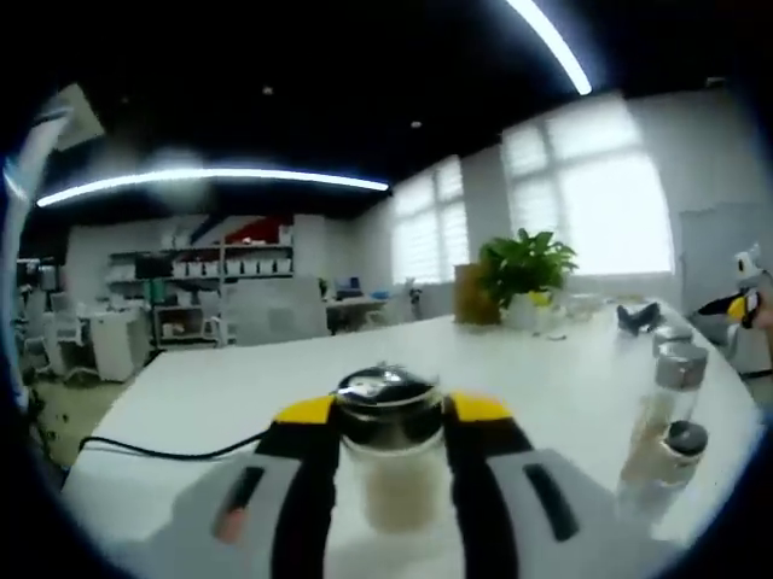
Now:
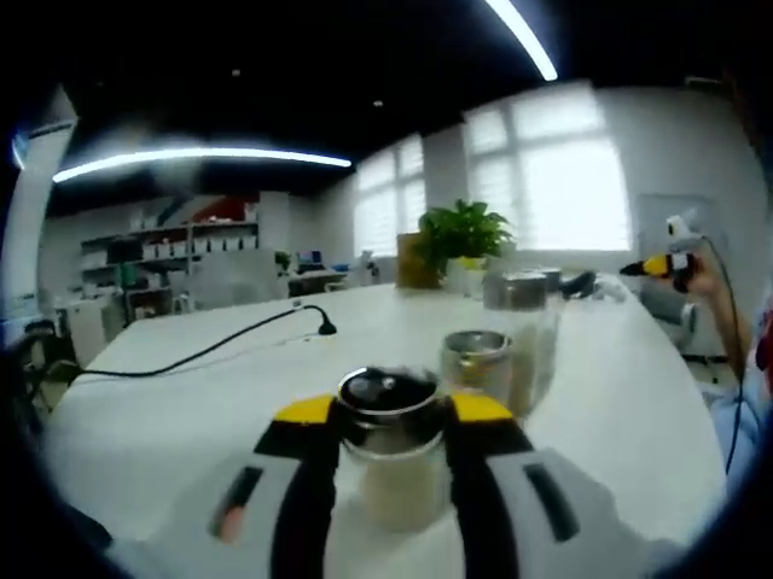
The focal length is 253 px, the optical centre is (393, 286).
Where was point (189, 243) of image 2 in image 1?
[221, 263]
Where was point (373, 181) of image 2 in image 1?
[411, 204]
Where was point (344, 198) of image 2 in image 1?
[382, 222]
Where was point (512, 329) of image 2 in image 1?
[683, 412]
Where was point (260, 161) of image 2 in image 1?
[293, 182]
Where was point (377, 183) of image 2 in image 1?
[415, 207]
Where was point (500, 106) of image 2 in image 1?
[537, 124]
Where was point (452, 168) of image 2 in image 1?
[492, 191]
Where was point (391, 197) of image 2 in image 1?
[431, 221]
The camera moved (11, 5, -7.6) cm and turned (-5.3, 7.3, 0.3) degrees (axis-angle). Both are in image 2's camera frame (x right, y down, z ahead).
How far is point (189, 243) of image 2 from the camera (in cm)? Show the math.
In image 1: (221, 263)
Lens distortion: too large to triangulate
Estimated depth ≈ 345.2 cm
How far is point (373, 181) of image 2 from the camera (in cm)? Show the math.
In image 1: (411, 204)
Lens distortion: small
Without the rotation = (411, 204) rotated by (5.3, -7.3, -0.3) degrees = (378, 177)
Shift in x = 378 − 373 = 5 px, too small to triangulate
Estimated depth ≈ 394.4 cm
